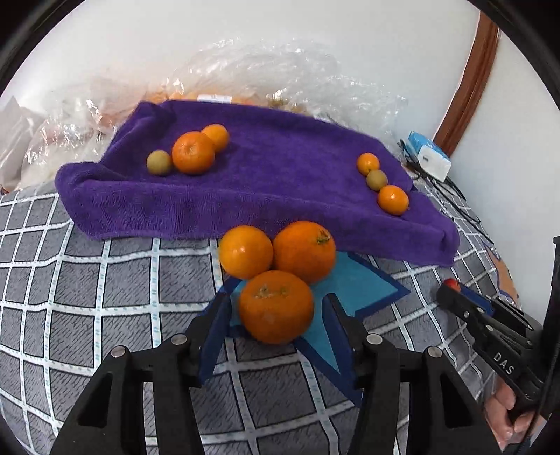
depth of the point at (274, 121) 10.5 inches
Can you tell me which is farther away, the point at (168, 113) or the point at (439, 272)? The point at (168, 113)
Let me know the depth of the point at (172, 145). 8.1 inches
Say which is nearer to the lens: the point at (321, 386) or the point at (284, 121). The point at (321, 386)
Can you measure the point at (284, 121) to the point at (168, 113)? 6.3 inches
Quick one: depth of the point at (145, 214)? 4.8 inches
